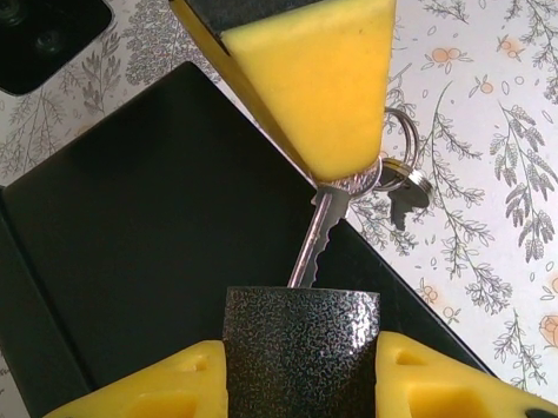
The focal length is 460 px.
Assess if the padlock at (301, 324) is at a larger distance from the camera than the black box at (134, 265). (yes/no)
no
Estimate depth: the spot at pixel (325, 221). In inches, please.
4.2 inches
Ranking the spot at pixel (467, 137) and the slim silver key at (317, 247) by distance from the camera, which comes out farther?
the spot at pixel (467, 137)
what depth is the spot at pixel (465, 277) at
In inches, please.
10.6 inches
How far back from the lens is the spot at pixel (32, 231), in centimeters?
12.9 centimeters
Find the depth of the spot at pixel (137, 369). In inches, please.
4.3 inches
